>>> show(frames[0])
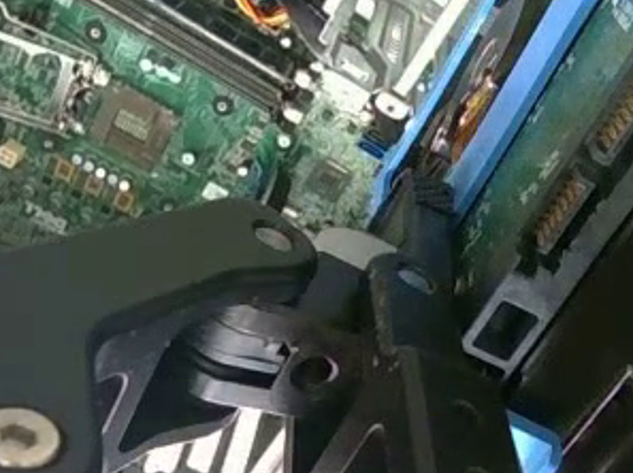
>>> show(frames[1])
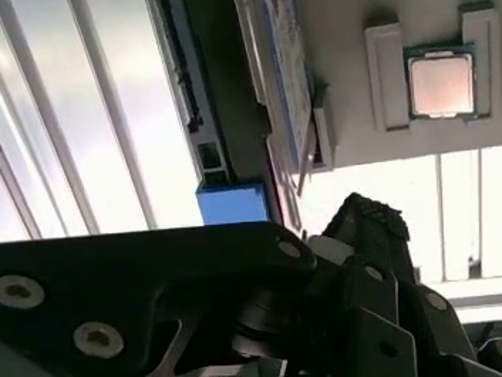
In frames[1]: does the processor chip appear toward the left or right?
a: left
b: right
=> b
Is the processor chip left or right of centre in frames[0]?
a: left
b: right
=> a
